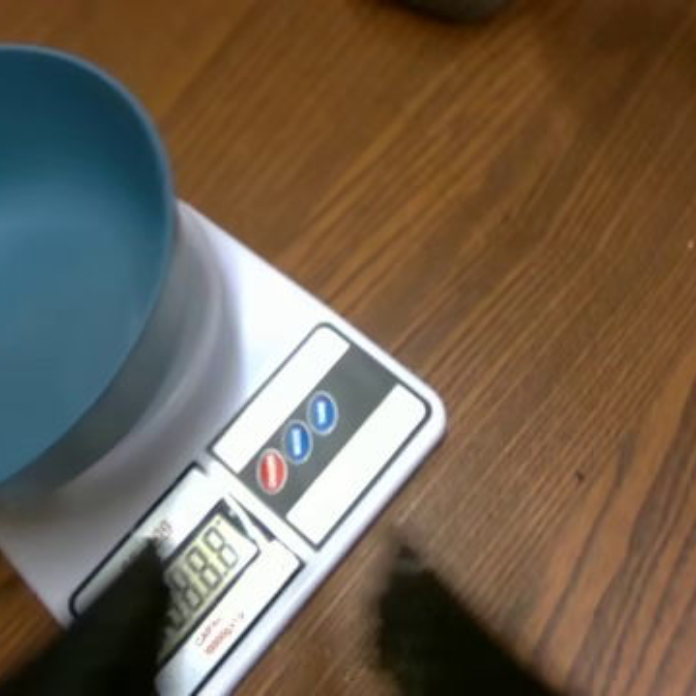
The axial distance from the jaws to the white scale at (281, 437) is 5.0 in.
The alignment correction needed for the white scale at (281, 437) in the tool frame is 0.1 in left and 2.4 in down.
